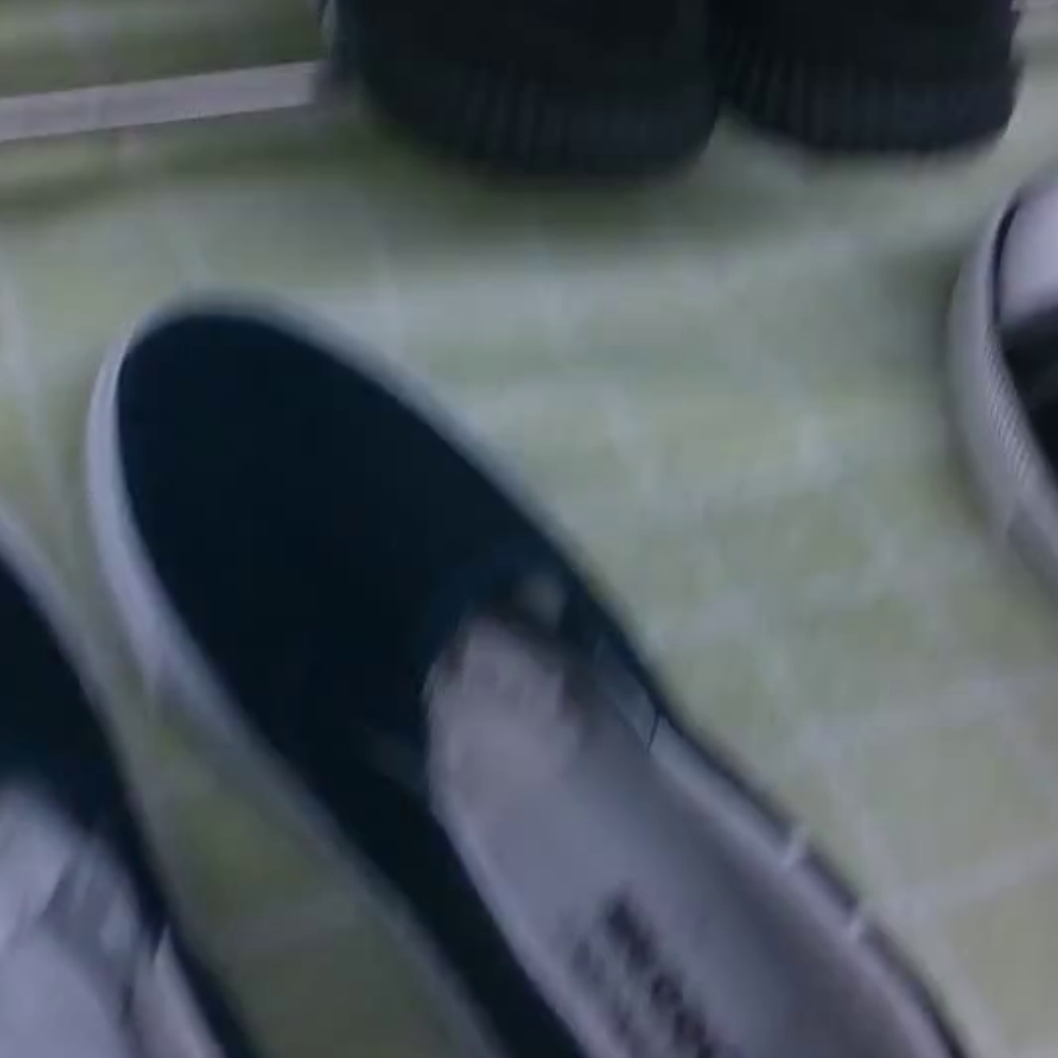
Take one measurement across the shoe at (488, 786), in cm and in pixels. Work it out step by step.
True size ≈ 6.8 cm
Edges: (364, 883), (645, 665)
Size in pixels = sqrt((645 - 364)^2 + (883 - 665)^2) = 356 px
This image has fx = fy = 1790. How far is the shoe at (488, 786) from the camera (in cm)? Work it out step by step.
Depth = focal length * true size / size in pixels = 1790 * 6.8 / 356 = 34.2 cm
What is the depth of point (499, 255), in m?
0.523
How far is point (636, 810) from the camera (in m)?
0.340
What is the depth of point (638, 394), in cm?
49.0
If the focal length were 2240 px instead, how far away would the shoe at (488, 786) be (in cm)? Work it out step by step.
Depth = focal length * true size / size in pixels = 2240 * 6.8 / 356 = 42.8 cm
